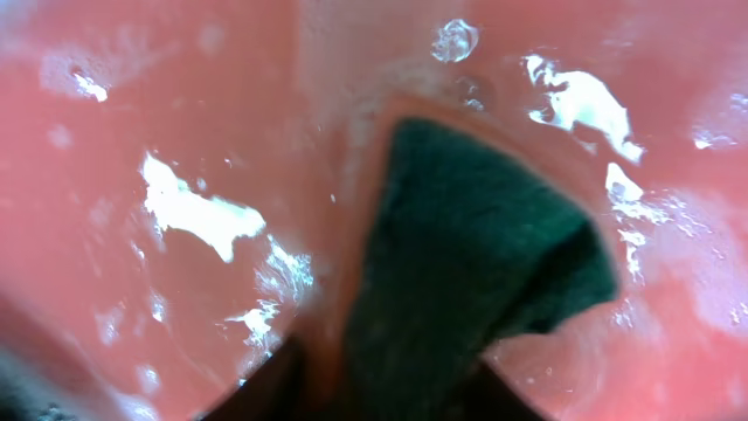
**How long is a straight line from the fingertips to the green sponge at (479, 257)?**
Looks like 3.8 centimeters.

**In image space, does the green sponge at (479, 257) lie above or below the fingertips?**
In the photo, the green sponge at (479, 257) is above the fingertips.

